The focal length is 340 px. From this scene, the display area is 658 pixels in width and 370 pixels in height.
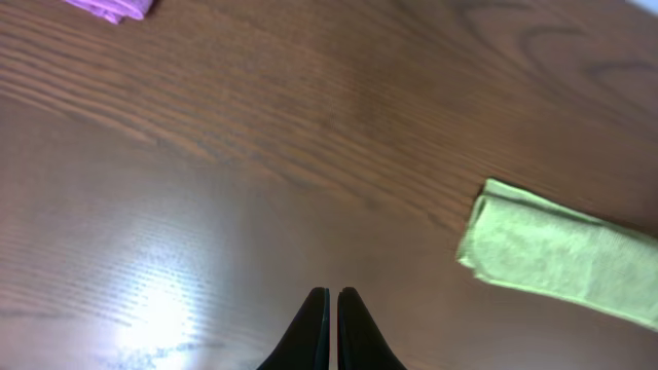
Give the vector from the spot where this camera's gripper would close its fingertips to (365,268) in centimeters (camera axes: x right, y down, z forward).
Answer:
(3.9, 6.0, 28.0)

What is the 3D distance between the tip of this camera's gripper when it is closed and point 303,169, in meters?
0.266

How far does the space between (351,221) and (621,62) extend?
1.359ft

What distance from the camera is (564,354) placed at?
17.32 inches

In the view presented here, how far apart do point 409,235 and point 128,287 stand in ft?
0.981

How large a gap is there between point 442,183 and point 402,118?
89mm

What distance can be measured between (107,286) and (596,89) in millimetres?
612

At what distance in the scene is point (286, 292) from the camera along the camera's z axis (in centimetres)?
35.8

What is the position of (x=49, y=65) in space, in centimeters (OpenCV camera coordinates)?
(-25.7, -11.0, 30.1)

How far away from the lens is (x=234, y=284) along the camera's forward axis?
34.7 cm

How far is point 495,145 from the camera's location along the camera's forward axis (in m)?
0.400

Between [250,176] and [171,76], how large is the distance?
0.402ft

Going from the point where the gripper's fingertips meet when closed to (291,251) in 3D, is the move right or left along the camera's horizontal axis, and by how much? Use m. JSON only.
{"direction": "left", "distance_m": 0.042}

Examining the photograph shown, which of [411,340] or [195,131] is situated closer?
[195,131]

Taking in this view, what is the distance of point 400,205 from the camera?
1.245ft

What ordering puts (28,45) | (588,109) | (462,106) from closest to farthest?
(28,45) < (462,106) < (588,109)

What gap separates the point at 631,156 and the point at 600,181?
0.059 metres

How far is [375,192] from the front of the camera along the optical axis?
372 mm

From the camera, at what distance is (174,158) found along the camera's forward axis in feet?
1.076

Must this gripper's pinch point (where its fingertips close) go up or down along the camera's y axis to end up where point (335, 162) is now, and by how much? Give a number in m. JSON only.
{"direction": "up", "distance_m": 0.058}

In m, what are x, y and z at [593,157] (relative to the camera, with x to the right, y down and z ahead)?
(0.342, -0.036, 0.432)

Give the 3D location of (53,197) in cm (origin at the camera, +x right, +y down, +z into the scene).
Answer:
(-26.0, 1.1, 30.9)

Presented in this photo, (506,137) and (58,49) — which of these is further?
(506,137)

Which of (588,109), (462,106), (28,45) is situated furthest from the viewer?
(588,109)

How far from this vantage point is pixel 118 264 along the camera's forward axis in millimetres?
323

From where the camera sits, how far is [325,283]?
36.7cm
